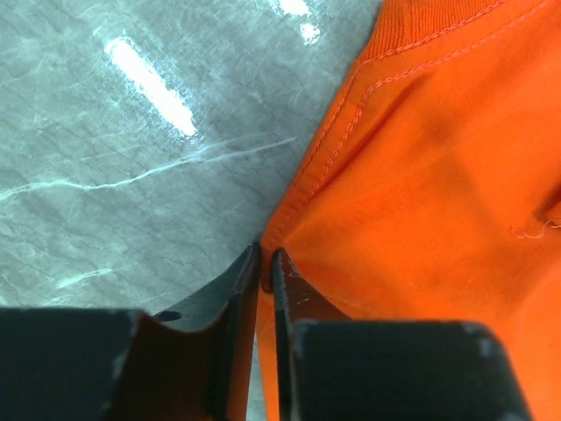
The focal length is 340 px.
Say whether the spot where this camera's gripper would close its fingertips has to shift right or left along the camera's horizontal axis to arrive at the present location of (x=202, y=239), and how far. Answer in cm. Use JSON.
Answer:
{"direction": "left", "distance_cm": 2.7}

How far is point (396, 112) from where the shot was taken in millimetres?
126

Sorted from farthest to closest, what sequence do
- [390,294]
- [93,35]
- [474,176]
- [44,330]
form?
[390,294], [474,176], [93,35], [44,330]

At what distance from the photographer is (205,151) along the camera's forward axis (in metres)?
0.132

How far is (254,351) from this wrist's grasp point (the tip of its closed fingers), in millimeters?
61

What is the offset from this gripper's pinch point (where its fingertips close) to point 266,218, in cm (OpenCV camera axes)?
(0.1, -1.5, -0.3)

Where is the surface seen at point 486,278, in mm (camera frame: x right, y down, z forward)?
(98, 31, 161)

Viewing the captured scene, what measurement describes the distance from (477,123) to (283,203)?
0.260ft

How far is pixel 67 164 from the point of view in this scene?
5.17 inches

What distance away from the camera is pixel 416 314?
16.7 centimetres

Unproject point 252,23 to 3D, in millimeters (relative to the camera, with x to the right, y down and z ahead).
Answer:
(-9, -64, 115)

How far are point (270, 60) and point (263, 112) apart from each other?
18 mm

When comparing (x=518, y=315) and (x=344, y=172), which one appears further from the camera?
(x=518, y=315)

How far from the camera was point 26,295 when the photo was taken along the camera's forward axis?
156 millimetres

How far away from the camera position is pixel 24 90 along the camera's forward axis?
0.119 metres

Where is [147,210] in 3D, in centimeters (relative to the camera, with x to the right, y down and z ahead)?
(-5.4, -0.1, 14.2)

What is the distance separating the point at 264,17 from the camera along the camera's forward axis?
0.375 feet

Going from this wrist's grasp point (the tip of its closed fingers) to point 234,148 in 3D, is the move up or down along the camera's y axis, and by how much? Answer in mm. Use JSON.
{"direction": "up", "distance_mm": 42}

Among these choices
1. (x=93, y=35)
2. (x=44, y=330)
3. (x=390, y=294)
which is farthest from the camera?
(x=390, y=294)

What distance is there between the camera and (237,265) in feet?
0.388

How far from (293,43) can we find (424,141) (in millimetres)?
61

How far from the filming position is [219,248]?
151mm

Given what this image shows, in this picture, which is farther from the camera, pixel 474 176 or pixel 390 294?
pixel 390 294

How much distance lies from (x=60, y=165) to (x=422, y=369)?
144 mm

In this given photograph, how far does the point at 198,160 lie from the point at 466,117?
0.102 m

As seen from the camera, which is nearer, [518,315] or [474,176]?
[474,176]

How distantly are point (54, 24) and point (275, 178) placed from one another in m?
0.091
